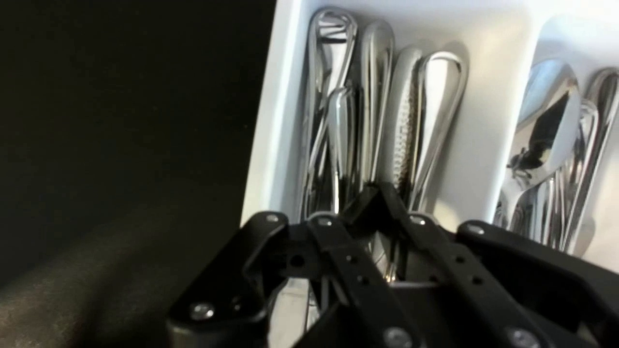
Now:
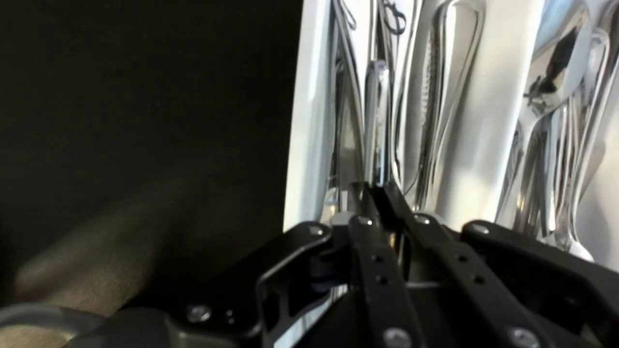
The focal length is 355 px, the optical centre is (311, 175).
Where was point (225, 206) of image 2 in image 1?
[149, 282]
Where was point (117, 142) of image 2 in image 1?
[30, 210]
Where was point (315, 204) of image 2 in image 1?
hidden
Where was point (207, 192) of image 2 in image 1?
[129, 266]
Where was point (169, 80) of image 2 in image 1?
[91, 145]
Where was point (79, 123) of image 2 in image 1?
out of view
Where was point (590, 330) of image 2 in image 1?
on the gripper
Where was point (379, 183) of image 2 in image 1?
moved
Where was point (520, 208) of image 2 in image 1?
hidden
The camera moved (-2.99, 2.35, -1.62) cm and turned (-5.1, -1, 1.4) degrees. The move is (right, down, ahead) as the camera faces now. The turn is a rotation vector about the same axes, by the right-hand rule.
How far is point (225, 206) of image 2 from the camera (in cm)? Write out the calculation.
In image 1: (149, 282)
Lens distortion: small
Corrected for the turn = (149, 282) rotated by (5.1, 1, -1.4) degrees = (162, 251)
Shift in x = 162 − 225 = -63 px
Pixels from centre = 162 − 311 = -149 px
Depth = (focal length × move right − pixels from centre × move ahead) ÷ shift = (355 × (-2.99) − (-149) × (-1.62)) ÷ (-63) = (-1061.45 − 241.38) ÷ (-63) = -1302.83 ÷ (-63) = 20.7 cm
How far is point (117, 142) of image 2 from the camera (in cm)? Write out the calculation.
In image 1: (30, 210)
Lens distortion: small
Corrected for the turn = (30, 210) rotated by (5.1, 1, -1.4) degrees = (42, 185)
Shift in x = 42 − 117 = -75 px
Pixels from centre = 42 − 311 = -269 px
Depth = (focal length × move right − pixels from centre × move ahead) ÷ shift = (355 × (-2.99) − (-269) × (-1.62)) ÷ (-75) = (-1061.45 − 435.78) ÷ (-75) = -1497.23 ÷ (-75) = 20.0 cm
